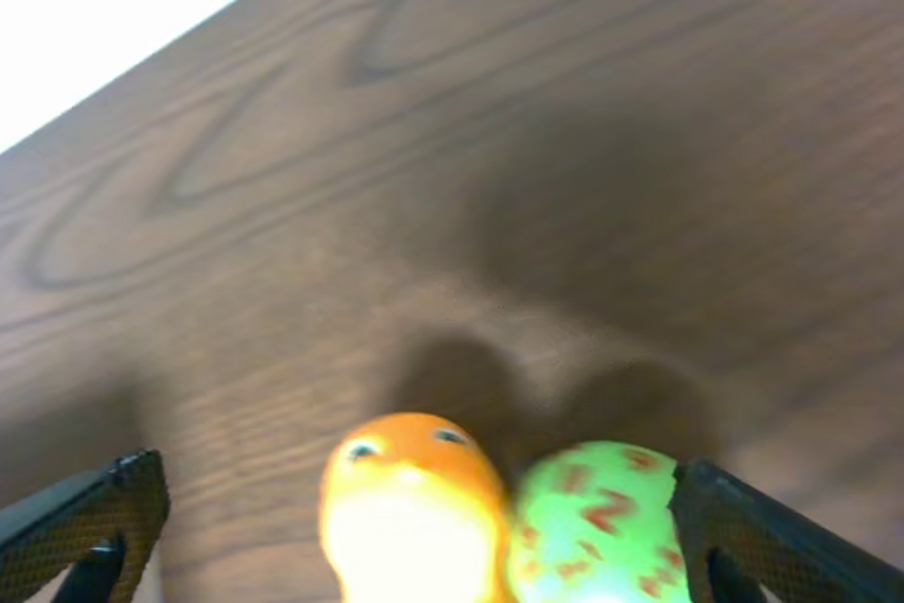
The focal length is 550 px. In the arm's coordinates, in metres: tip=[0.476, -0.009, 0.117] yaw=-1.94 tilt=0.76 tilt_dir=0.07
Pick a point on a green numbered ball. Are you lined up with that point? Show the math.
Green numbered ball: at (593, 541)
Spot straight below the gripper: (538, 463)
Error right in the picture: about 0.023 m
Error up in the picture: about -0.016 m
Picture right, in the arm's axes = (cos(yaw), sin(yaw)) = (cos(-1.94), sin(-1.94)) = (-0.361, -0.933)
Picture up, in the arm's axes = (-sin(yaw), cos(yaw)) = (0.933, -0.361)
Move = error right * picture right + error up * picture up = 0.023 * (-0.361, -0.933) + (-0.016) * (0.933, -0.361) = (-0.023, -0.016) m
New position = tip + move = (0.476, -0.009) + (-0.023, -0.016) = (0.453, -0.025) m
Distance to move = sqrt((-0.023)^2 + (-0.016)^2) = 0.028 m
Lined up (within 0.02 m)? 0.028 >= 0.02, so no
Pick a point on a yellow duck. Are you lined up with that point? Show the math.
Yellow duck: at (414, 535)
Spot straight below the gripper: (538, 463)
Error right in the picture: about -0.025 m
Error up in the picture: about -0.017 m
Picture right, in the arm's axes = (cos(yaw), sin(yaw)) = (cos(-1.94), sin(-1.94)) = (-0.361, -0.933)
Picture up, in the arm's axes = (-sin(yaw), cos(yaw)) = (0.933, -0.361)
Move = error right * picture right + error up * picture up = -0.025 * (-0.361, -0.933) + (-0.017) * (0.933, -0.361) = (-0.007, 0.029) m
New position = tip + move = (0.476, -0.009) + (-0.007, 0.029) = (0.469, 0.020) m
Distance to move = sqrt((-0.007)^2 + 0.029^2) = 0.030 m
Lined up (within 0.02 m)? 0.030 >= 0.02, so no
